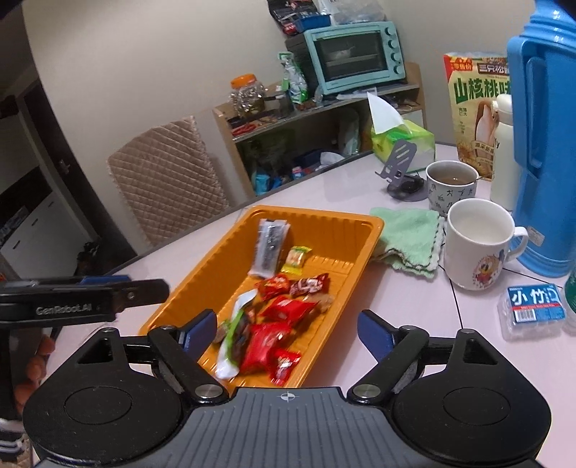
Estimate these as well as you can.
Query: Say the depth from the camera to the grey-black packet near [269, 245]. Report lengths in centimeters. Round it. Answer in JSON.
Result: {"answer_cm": 39}
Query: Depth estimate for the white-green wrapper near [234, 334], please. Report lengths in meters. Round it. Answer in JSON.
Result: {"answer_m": 0.29}
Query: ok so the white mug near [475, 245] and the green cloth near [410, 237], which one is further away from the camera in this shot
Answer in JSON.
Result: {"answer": "green cloth"}
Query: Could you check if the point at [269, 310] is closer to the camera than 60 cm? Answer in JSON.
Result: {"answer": true}
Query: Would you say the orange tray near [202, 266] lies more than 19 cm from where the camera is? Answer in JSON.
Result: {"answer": true}
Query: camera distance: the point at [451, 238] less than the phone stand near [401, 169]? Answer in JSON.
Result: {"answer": true}
